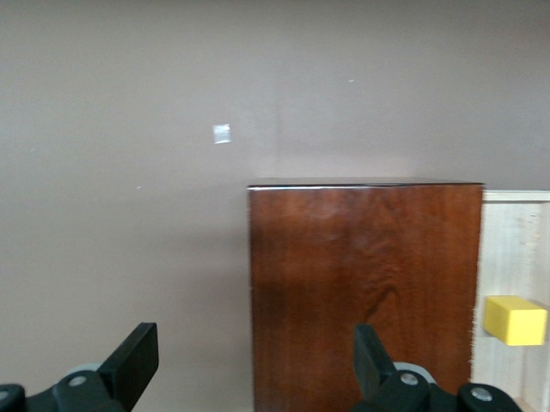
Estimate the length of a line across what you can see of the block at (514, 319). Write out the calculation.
Actual span ≈ 6.9 cm
Edge pixels: (511, 345), (517, 296)
Span in pixels = sqrt((517 - 511)^2 + (345 - 296)^2) = 49 px
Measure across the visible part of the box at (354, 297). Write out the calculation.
Actual span ≈ 25.3 cm
Edge pixels: (251, 299), (475, 296)
Span in pixels = sqrt((475 - 251)^2 + (299 - 296)^2) = 224 px
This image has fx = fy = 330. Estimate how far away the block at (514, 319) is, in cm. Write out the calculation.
Distance = focal length * actual span / span in pixels = 330 * 6.9 / 49 = 46.5 cm
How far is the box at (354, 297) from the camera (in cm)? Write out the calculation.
Distance = focal length * actual span / span in pixels = 330 * 25.3 / 224 = 37.3 cm
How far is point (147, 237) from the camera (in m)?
0.571
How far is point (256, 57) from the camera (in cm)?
53.8
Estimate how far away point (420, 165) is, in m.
0.565
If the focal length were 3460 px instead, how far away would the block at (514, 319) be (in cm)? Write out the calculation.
Distance = focal length * actual span / span in pixels = 3460 * 6.9 / 49 = 487.2 cm
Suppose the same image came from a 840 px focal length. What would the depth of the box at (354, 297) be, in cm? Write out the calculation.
Distance = focal length * actual span / span in pixels = 840 * 25.3 / 224 = 94.9 cm
